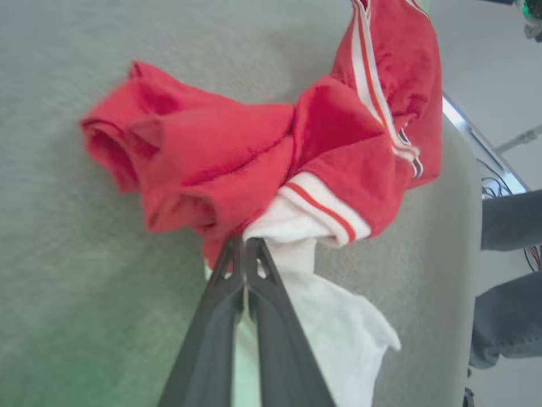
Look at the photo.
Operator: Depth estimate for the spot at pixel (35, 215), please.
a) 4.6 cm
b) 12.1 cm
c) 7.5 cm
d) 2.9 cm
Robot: b
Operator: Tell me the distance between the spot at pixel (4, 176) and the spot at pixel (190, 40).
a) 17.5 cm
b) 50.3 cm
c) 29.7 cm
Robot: a
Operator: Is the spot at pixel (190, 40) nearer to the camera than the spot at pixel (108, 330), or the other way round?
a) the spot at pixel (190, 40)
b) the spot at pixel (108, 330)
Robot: b
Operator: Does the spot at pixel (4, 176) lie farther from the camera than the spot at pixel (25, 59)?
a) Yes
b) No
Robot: b
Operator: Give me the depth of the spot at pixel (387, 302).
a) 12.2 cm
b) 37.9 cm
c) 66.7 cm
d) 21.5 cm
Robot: d
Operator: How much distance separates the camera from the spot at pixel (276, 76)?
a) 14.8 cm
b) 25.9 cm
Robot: b
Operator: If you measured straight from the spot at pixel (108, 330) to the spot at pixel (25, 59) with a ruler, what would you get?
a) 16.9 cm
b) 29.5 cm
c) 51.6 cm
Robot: a
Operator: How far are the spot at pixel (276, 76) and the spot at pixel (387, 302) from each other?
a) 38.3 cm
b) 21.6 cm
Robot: b
